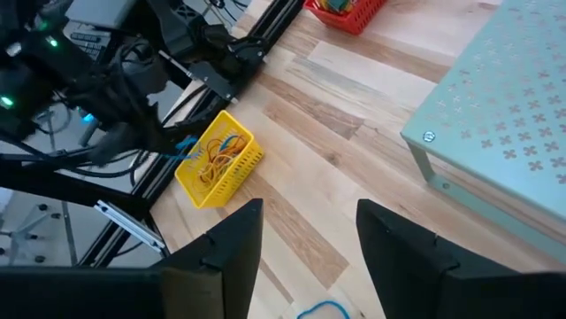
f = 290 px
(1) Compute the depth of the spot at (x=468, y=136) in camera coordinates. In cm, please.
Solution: 22.2
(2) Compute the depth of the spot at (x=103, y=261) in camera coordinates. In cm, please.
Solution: 63.4
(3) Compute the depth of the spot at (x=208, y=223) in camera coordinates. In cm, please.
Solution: 52.4
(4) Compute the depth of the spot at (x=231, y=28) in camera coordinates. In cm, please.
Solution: 71.8
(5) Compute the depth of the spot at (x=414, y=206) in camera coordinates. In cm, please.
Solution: 35.3
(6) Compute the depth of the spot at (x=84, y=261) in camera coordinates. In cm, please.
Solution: 65.8
